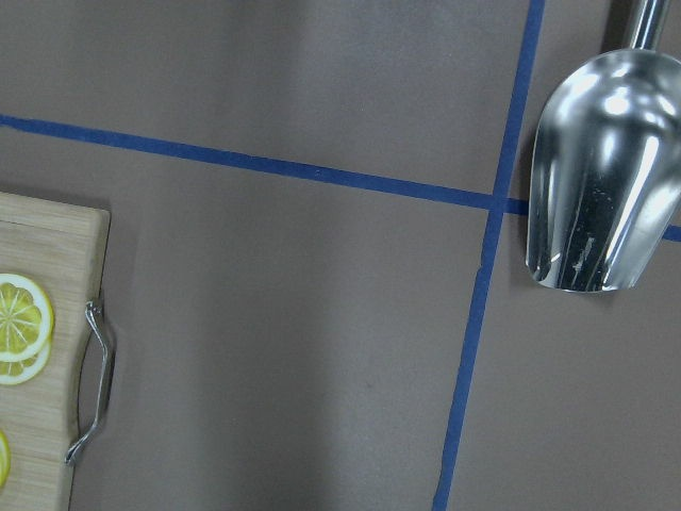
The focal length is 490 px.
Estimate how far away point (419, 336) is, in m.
0.338
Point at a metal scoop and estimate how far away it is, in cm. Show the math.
Position in the image: (600, 181)
Endpoints: (600, 291), (612, 51)
Apparent span = sqrt((612 - 600)**2 + (291 - 51)**2) = 240 px
True span ~ 14.4 cm
Depth = focal length * true span / apparent span = 490 * 14.4 / 240 = 29.4 cm
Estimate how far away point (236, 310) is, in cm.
34.3
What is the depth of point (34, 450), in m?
0.338
